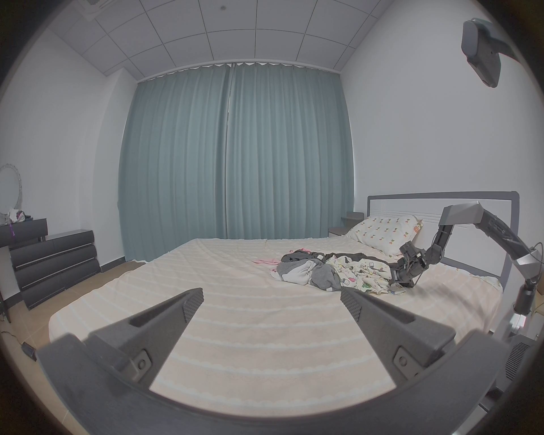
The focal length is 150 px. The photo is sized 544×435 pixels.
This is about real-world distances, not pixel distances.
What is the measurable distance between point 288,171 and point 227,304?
1575mm

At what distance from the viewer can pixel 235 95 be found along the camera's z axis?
156.1cm

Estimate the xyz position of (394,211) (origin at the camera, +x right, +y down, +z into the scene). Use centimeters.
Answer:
(114.2, -5.4, 110.9)

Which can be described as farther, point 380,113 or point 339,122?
point 339,122

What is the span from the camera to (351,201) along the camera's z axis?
1854 millimetres

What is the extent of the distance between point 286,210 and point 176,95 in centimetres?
225.4

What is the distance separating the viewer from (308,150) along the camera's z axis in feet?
5.667

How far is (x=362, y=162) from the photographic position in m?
1.588

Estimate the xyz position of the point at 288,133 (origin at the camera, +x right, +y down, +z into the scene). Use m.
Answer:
(0.217, -1.048, 1.681)

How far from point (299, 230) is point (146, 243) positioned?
82.41 inches

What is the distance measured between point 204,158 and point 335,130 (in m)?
1.744

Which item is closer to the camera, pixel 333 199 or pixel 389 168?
pixel 389 168

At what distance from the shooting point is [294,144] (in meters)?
1.702

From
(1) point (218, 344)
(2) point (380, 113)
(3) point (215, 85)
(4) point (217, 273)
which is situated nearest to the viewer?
(1) point (218, 344)

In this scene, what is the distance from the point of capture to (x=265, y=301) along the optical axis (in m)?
0.499

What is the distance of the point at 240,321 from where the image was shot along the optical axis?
0.395 metres

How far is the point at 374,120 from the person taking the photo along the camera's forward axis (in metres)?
1.246

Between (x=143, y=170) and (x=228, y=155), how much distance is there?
121.6 centimetres

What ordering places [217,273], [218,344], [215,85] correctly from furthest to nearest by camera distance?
[215,85]
[217,273]
[218,344]

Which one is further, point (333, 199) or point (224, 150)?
point (333, 199)

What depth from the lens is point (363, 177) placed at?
5.280 feet

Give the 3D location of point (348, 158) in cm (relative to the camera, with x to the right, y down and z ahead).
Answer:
(105.2, -79.2, 177.6)

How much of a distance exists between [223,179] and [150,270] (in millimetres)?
1245
